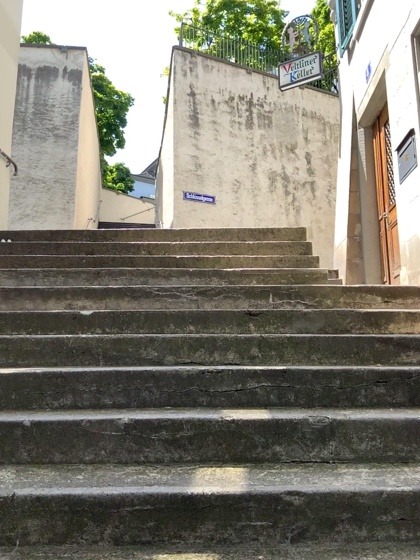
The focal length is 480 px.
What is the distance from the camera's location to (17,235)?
167 inches

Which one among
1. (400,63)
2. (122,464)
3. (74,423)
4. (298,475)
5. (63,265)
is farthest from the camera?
(400,63)

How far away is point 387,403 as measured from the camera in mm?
2034

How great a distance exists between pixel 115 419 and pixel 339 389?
38.1 inches

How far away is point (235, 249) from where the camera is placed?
383cm

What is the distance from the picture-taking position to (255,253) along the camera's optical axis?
3.72 meters

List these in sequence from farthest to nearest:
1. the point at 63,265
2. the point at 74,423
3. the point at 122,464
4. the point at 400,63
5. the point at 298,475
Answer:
the point at 400,63 → the point at 63,265 → the point at 74,423 → the point at 122,464 → the point at 298,475

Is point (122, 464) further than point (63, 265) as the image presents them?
No

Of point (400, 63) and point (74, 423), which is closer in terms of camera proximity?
point (74, 423)

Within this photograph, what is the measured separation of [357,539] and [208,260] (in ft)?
7.83

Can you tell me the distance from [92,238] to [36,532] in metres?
3.02

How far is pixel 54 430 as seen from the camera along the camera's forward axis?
181 centimetres

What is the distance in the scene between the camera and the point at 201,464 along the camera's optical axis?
1.70 m

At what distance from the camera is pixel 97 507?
1462mm

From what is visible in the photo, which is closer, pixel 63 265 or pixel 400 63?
pixel 63 265

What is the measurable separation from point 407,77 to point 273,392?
3.68m

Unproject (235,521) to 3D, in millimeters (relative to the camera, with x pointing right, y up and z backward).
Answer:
(77, -728, -1455)

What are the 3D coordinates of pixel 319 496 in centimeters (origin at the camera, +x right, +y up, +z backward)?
(33, -66, -147)

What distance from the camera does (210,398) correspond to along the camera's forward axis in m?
2.08

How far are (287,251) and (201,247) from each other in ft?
2.26

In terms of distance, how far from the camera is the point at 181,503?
1.47 m

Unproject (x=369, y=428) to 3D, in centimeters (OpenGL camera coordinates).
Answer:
(61, -57, -184)

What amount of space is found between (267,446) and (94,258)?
234 centimetres
